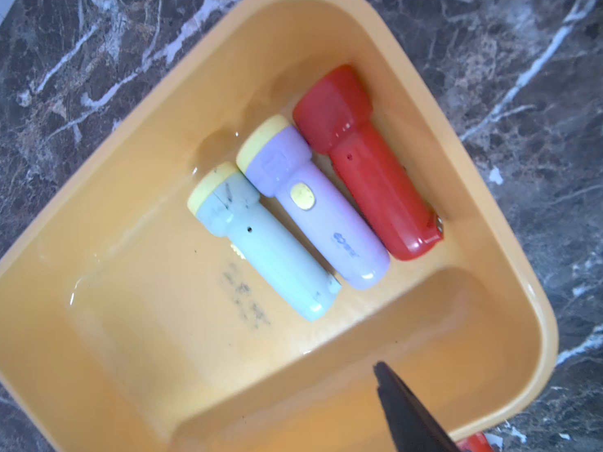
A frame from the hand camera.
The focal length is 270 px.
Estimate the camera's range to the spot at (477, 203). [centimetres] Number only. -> 12.9
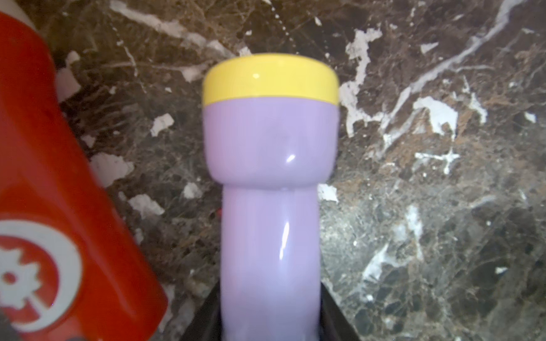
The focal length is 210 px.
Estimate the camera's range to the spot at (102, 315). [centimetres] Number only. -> 6.4
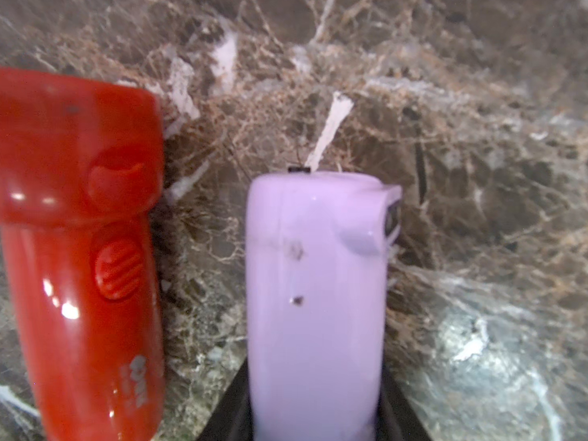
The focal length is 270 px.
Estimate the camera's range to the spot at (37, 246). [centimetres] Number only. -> 7.4
